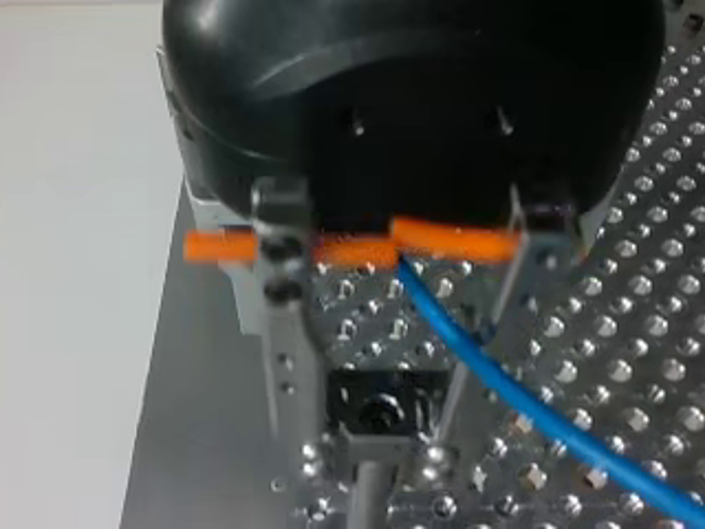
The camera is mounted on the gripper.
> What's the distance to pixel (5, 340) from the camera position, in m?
Around 0.253 m
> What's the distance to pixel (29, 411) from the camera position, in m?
Around 0.234 m
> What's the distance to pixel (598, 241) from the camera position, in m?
Around 0.290 m
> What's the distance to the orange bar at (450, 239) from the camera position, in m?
Around 0.071 m
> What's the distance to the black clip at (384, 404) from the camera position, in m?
Around 0.101 m
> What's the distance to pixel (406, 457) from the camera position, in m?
Around 0.101 m
